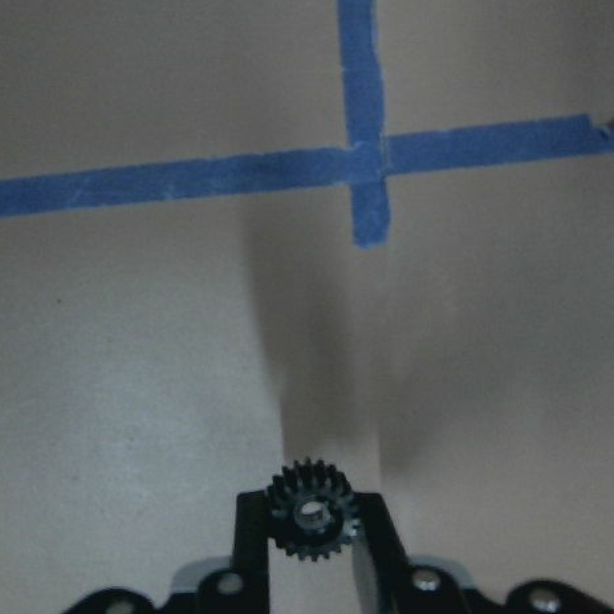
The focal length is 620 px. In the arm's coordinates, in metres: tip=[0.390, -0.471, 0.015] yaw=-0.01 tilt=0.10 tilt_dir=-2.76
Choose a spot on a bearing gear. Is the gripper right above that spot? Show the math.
Bearing gear: at (309, 499)
Where the gripper would land: (309, 532)
Gap right in the picture ≈ 0.001 m
Gap up in the picture ≈ 0.014 m
Picture right, in the arm's axes = (cos(yaw), sin(yaw)) = (cos(-0.01), sin(-0.01)) = (1.000, -0.010)
Picture up, in the arm's axes = (-sin(yaw), cos(yaw)) = (0.010, 1.000)
Move = gap right × picture right + gap up × picture up = 0.001 × (1.000, -0.010) + 0.014 × (0.010, 1.000) = (0.001, 0.014) m
Goal = tip + move = (0.390, -0.471) + (0.001, 0.014) = (0.391, -0.457) m
Length of the move = √(0.001² + 0.014²) = 0.014 m
Lined up (within 0.02 m)? 0.014 < 0.02, so yes
